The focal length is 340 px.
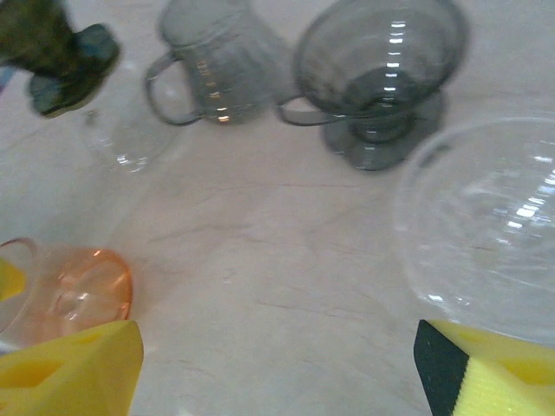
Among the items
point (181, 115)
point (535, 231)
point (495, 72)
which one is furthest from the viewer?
point (181, 115)

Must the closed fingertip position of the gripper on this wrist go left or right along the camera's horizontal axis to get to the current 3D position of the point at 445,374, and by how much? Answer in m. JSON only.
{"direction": "right", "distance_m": 0.038}

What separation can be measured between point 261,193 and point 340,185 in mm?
68

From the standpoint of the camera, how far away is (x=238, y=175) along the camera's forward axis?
12.28 inches

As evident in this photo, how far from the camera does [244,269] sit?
274mm

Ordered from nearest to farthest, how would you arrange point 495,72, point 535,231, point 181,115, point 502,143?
point 502,143 → point 535,231 → point 495,72 → point 181,115

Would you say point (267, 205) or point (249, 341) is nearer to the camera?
point (249, 341)

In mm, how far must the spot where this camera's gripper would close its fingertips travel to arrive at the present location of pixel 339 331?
154

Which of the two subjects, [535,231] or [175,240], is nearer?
[535,231]

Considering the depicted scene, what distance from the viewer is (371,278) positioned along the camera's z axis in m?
0.24

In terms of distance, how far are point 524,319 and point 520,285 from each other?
2.0cm

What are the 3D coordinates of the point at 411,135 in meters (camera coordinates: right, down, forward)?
(0.104, -0.056, 0.256)

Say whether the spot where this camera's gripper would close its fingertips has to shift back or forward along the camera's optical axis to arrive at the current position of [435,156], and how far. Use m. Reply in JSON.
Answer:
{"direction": "forward", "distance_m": 0.085}

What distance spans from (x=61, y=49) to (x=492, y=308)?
34.2 cm

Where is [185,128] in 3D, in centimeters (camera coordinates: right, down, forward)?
(-9.3, -8.5, 36.0)

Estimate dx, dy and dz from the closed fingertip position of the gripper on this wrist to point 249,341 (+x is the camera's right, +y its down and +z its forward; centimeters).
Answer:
(-1.9, 6.3, 15.8)

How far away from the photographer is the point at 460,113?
26.1 cm

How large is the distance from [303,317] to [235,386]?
0.07m

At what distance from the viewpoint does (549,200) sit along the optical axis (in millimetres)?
208

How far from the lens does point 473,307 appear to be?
0.21 meters

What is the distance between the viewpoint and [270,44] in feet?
1.13

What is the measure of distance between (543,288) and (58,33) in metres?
0.36

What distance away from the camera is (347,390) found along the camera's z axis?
8.55 inches

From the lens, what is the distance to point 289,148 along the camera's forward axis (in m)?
0.30

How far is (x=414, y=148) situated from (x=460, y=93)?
0.218ft

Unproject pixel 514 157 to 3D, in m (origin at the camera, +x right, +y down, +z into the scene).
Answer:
(0.128, -0.027, 0.178)
